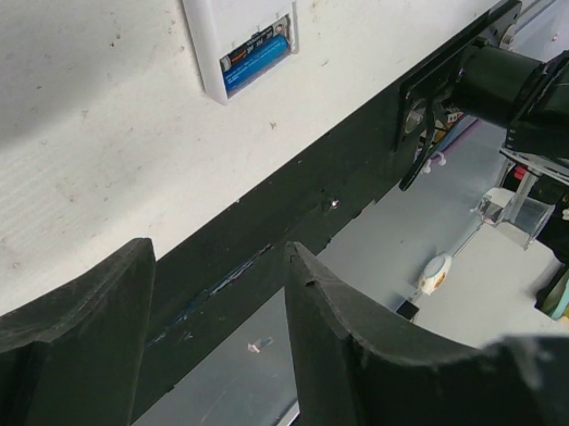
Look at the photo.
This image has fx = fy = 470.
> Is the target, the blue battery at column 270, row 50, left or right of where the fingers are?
Right.
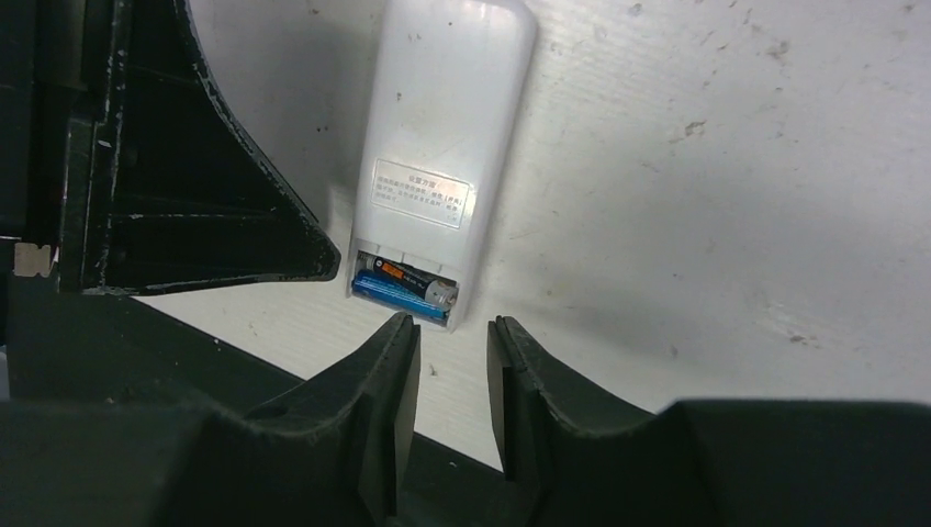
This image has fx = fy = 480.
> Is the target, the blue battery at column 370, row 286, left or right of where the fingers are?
Left.
